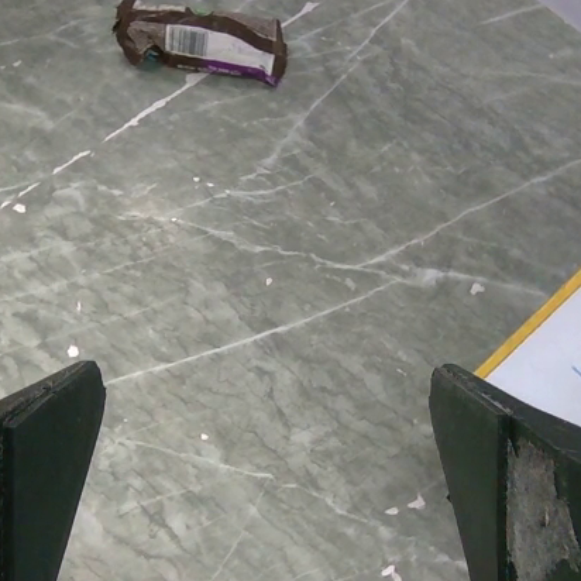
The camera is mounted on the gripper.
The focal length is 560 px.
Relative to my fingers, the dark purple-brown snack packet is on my left.
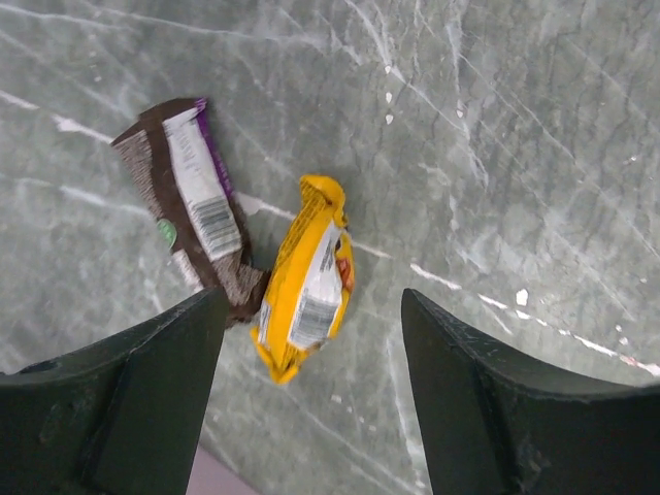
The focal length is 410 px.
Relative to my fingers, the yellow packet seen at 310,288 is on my left.
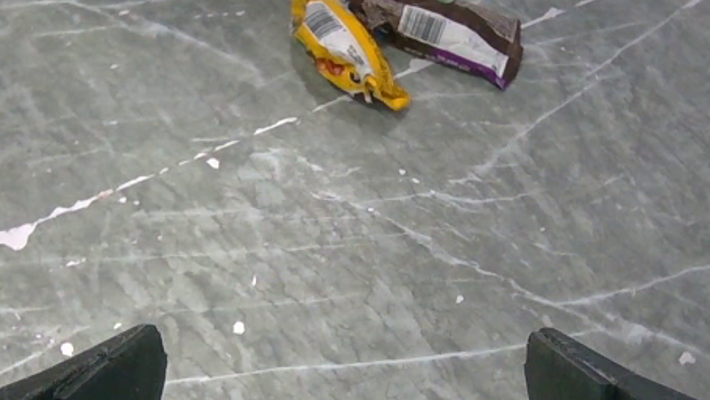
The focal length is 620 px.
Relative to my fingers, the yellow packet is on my left.
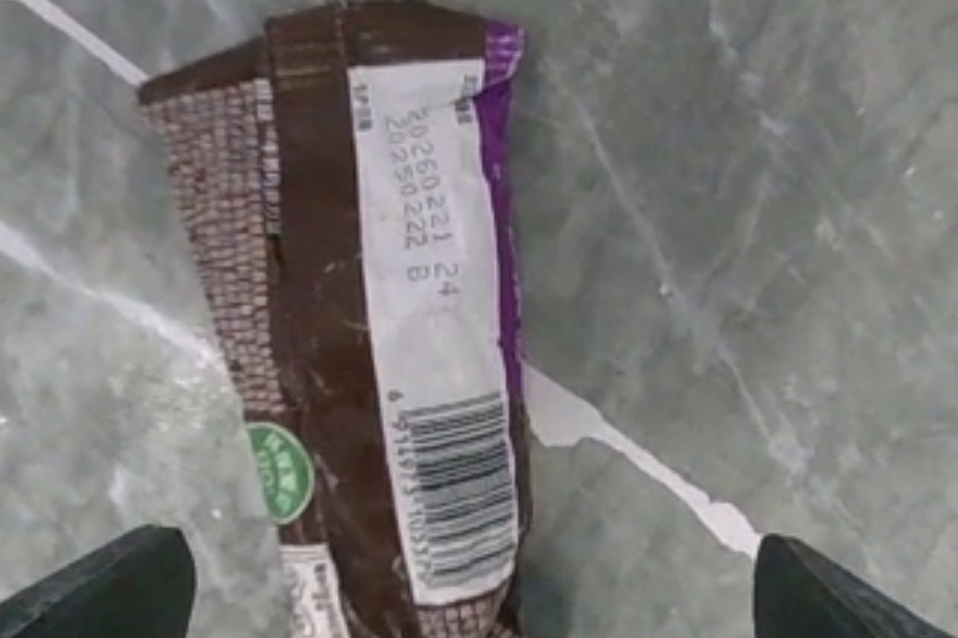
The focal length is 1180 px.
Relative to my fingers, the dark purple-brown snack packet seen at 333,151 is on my left.
